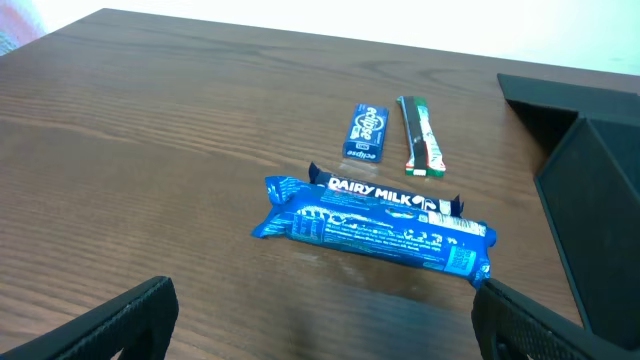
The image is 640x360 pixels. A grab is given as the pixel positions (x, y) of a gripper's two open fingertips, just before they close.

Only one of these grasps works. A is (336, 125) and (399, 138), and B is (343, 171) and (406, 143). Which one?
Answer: A

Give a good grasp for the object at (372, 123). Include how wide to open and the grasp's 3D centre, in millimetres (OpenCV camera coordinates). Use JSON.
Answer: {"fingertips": [[340, 132], [392, 141]], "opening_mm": 59, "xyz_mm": [49, -50, 368]}

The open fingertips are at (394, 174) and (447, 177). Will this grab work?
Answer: No

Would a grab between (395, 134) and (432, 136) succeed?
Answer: Yes

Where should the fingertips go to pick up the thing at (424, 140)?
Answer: [[393, 151], [442, 152]]

